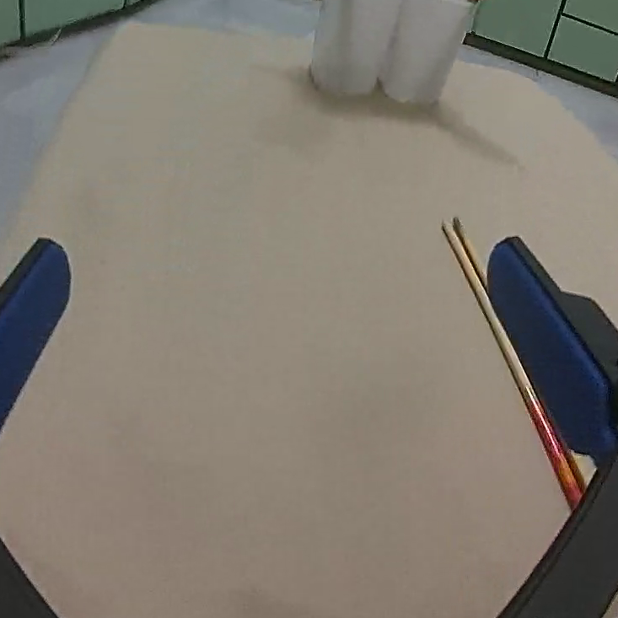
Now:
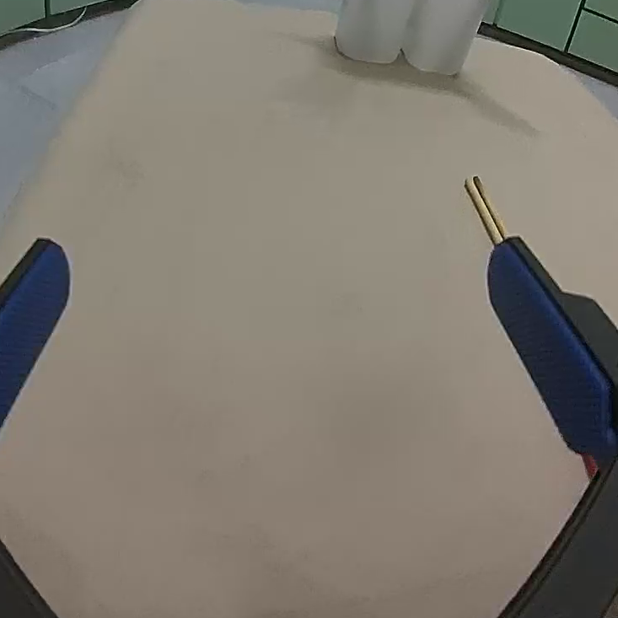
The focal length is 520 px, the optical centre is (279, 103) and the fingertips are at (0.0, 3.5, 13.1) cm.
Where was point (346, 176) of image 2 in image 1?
[324, 219]
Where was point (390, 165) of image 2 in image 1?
[369, 206]
